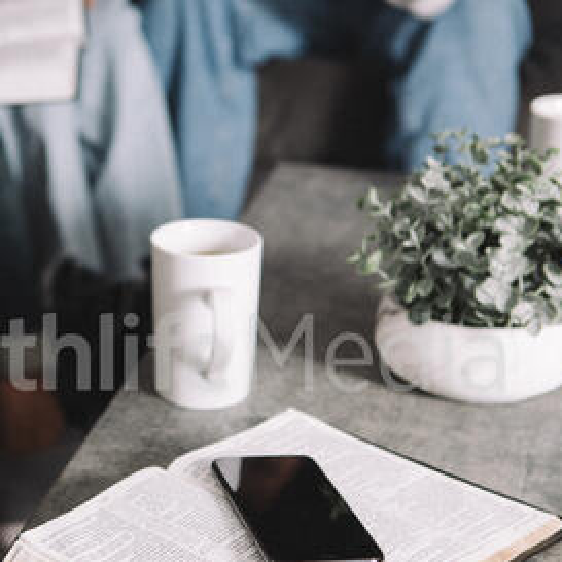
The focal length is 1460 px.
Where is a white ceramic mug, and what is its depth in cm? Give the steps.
Location: (204, 311)
Edge pixels: (202, 408), (206, 221)
Span in pixels = √((206 − 202)² + (408 − 221)²) = 187 px
Actual span ≈ 13.2 cm
Depth = focal length × actual span ÷ span in pixels = 1460 × 13.2 ÷ 187 = 103.1 cm
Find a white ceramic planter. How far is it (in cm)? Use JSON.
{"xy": [478, 357], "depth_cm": 101.9}
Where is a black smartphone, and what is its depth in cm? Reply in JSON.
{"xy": [295, 513], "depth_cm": 88.8}
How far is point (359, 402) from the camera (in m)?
1.050
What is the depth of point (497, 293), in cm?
99.1
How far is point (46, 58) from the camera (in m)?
1.513
